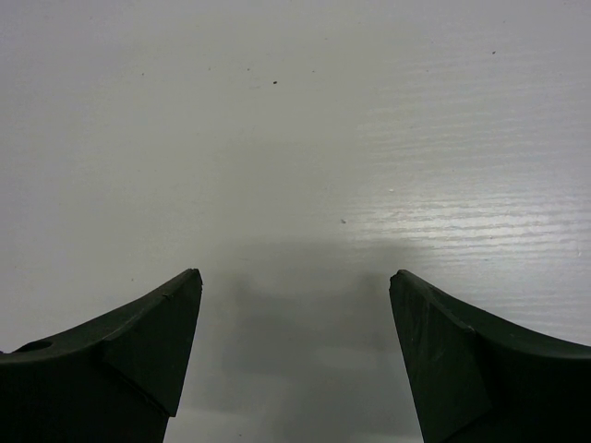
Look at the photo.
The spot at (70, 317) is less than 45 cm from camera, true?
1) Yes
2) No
1
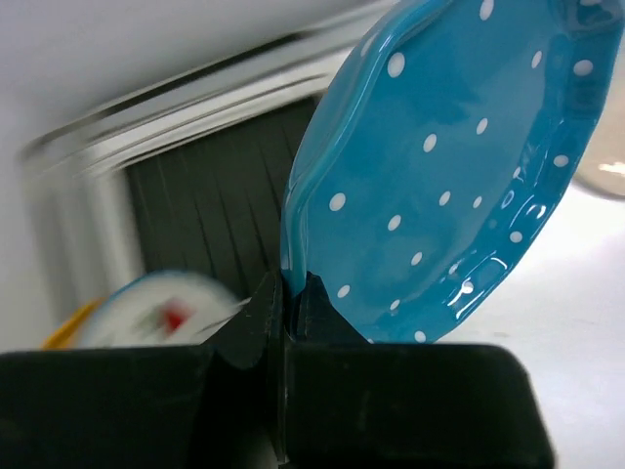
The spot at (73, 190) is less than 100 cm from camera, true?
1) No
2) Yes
2
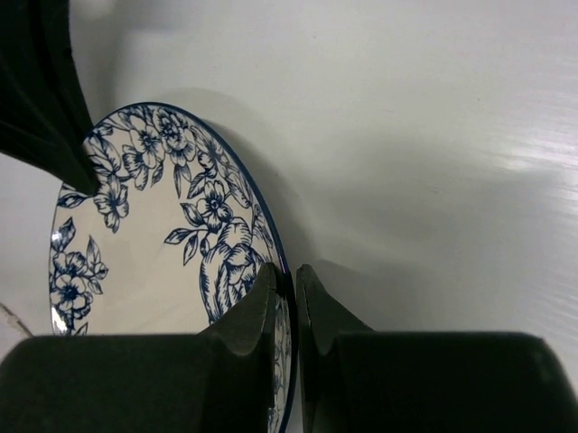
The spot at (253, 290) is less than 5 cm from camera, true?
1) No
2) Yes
1
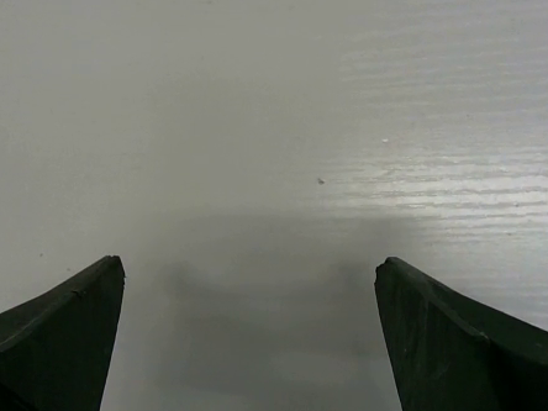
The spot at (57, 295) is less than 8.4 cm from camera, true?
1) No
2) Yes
1
